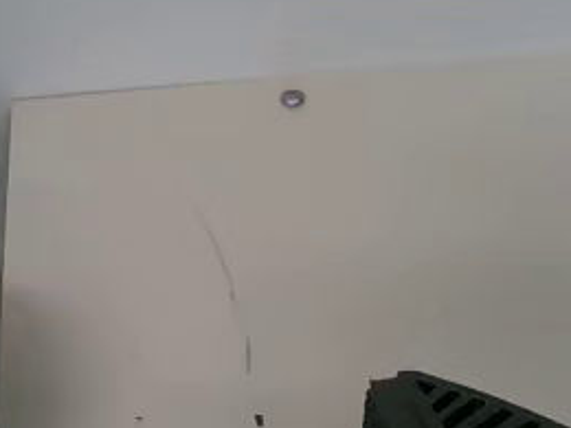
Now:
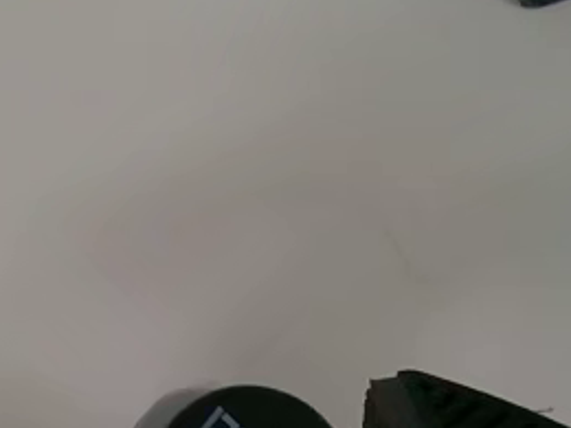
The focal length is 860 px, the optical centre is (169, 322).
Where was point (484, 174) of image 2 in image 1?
out of view
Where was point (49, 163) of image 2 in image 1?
[437, 247]
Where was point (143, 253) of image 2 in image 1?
[506, 342]
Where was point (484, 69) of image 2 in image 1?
out of view
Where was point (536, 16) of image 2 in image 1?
out of view
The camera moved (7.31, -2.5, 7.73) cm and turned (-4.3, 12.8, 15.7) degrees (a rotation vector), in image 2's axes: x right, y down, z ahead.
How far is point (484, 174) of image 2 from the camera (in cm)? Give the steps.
Match in image 1: out of view, so can't triangulate
Depth by eye ≈ 38.5 cm
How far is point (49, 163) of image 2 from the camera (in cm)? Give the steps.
Match in image 1: (437, 247)
Lens distortion: small
Without the rotation = (437, 247) rotated by (4.3, -12.8, -15.7) degrees = (203, 144)
Shift in x = 203 - 49 = 154 px
Pixels from centre = 203 - 169 = 34 px
Depth = (focal length · move right - pixels from centre · move ahead) / shift = (860 · 7.31 - 34 · 7.73) / 154 = (6286.6 - 262.82) / 154 = 6023.78 / 154 = 39.1 cm
